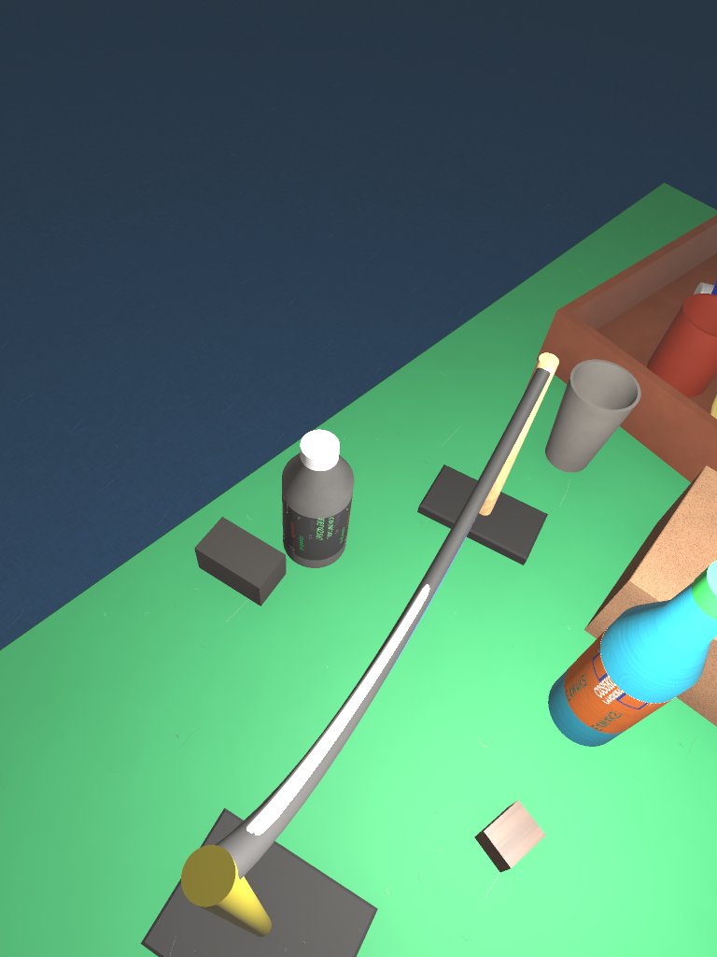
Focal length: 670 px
Prompt: How far is the bottle at x=316, y=501 from where the picture was taken? In cm, please. Number only.
Response: 52.6

Prompt: Which would the camera see as farther away: the spot at x=264, y=625 or the spot at x=183, y=950?
Response: spot at x=264, y=625

Prompt: whether the block at x=241, y=561 is farther from the viewer than the spot at x=316, y=885
Response: yes

